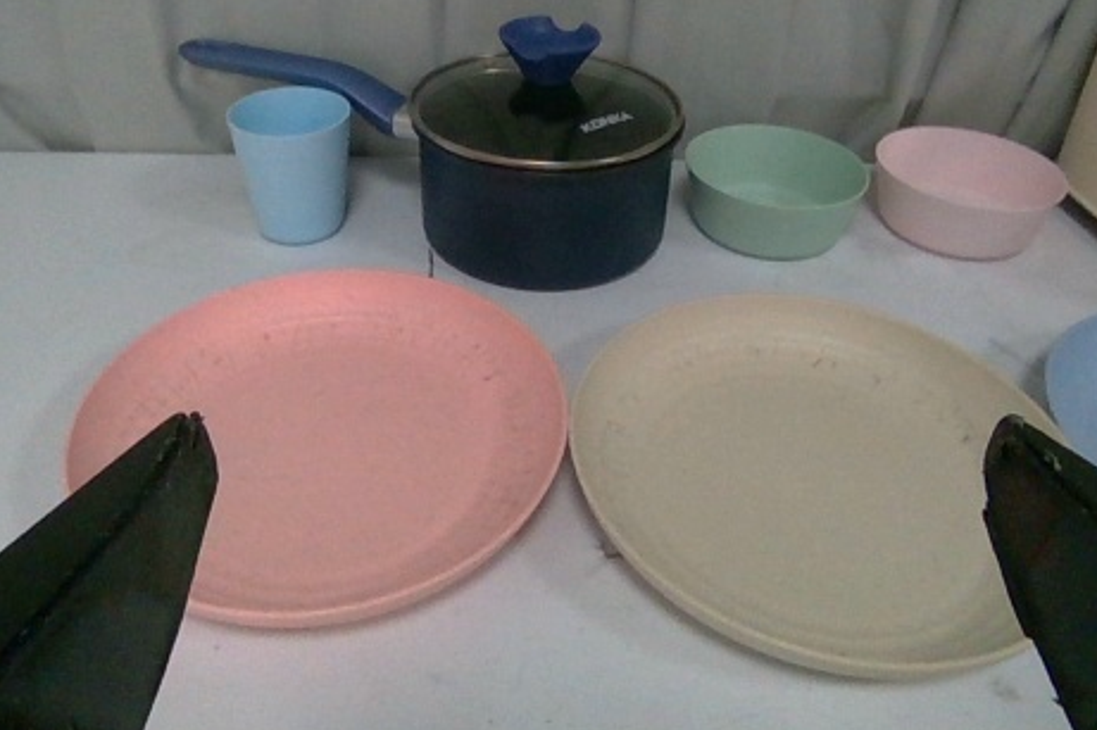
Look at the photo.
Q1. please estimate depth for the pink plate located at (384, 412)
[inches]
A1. 19.1

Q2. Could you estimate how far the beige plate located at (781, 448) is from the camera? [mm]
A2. 455

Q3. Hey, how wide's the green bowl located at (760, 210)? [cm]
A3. 11.2

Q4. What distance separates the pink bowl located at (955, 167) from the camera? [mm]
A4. 680

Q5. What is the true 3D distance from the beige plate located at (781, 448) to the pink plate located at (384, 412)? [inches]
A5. 7.7

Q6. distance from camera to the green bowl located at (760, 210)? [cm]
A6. 58.6

